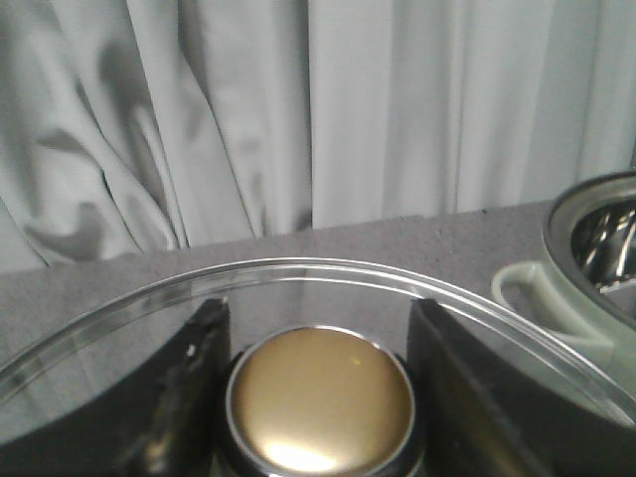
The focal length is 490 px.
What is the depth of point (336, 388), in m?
0.10
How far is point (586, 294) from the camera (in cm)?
24.4
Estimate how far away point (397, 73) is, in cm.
52.1
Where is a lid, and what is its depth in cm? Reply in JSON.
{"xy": [319, 402], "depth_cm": 9.6}
